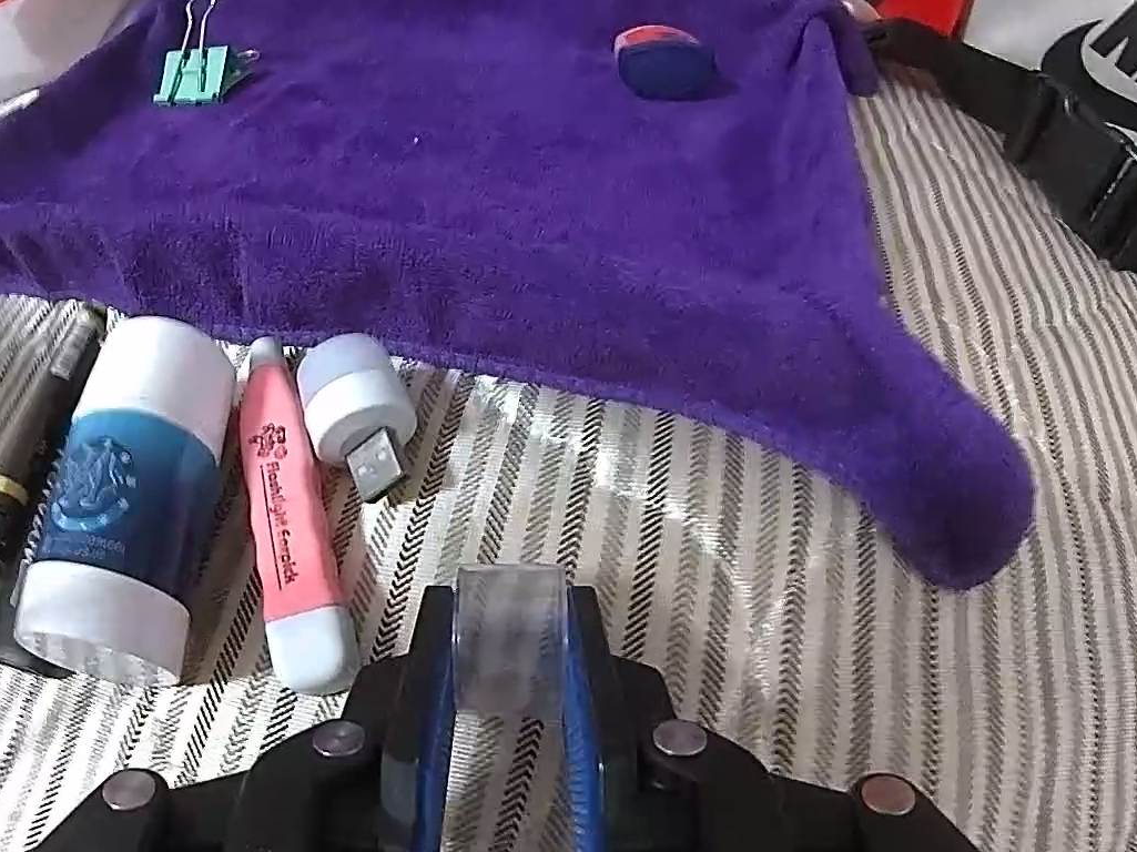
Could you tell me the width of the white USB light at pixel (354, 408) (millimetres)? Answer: 23mm.
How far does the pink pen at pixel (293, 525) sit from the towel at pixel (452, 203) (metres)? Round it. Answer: 0.11m.
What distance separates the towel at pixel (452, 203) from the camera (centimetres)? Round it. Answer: 20cm.
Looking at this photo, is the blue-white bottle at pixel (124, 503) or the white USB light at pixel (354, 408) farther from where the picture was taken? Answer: The white USB light.
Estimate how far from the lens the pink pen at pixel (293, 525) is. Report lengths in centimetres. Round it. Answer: 13cm.
